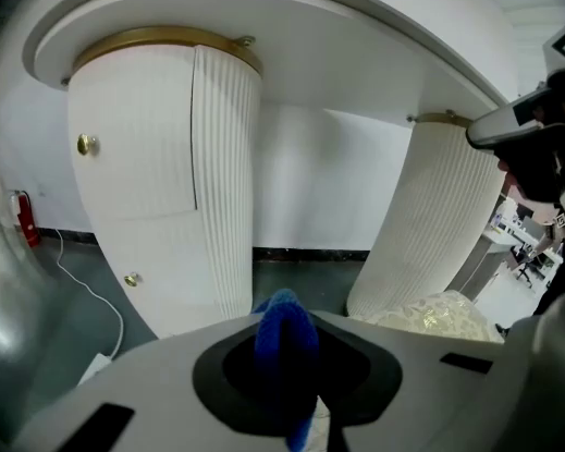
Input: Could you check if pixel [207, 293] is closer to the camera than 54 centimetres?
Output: yep
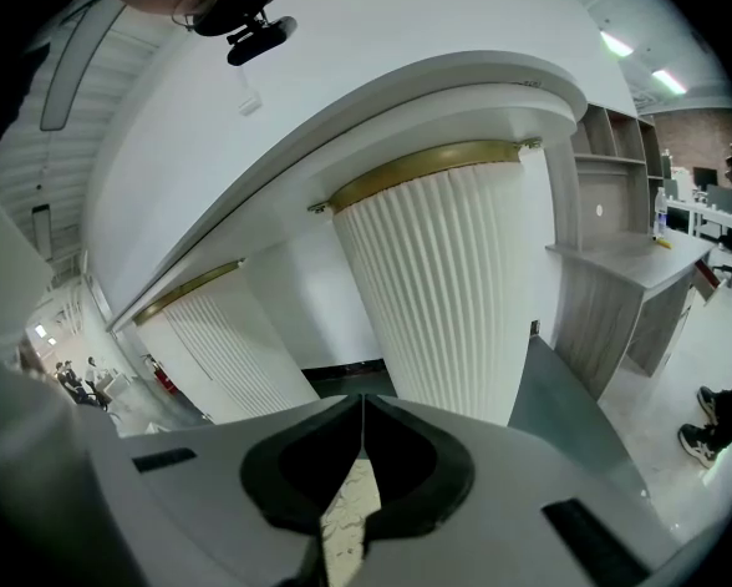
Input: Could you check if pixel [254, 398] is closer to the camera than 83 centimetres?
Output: yep
